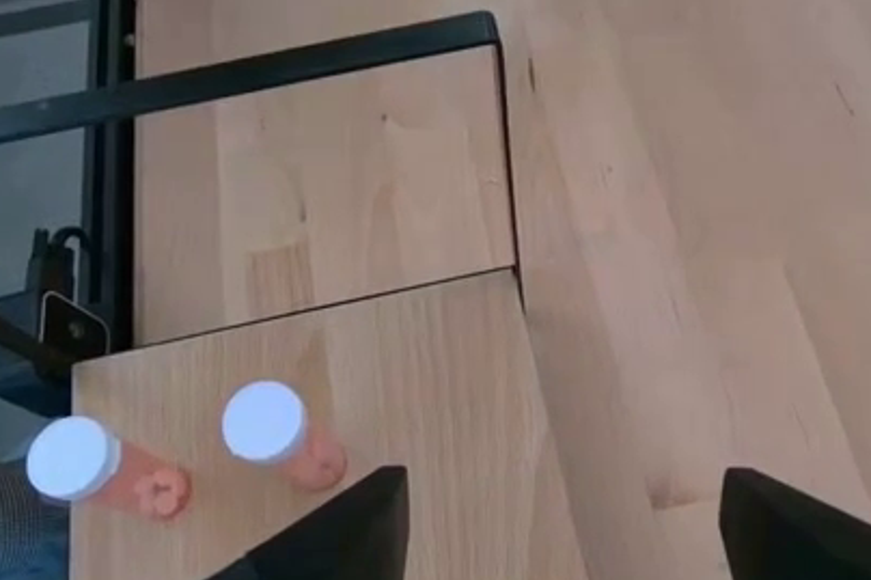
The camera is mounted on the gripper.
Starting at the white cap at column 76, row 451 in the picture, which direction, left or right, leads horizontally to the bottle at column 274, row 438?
Right.
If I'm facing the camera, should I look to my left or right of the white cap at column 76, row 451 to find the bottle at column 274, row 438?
Left.
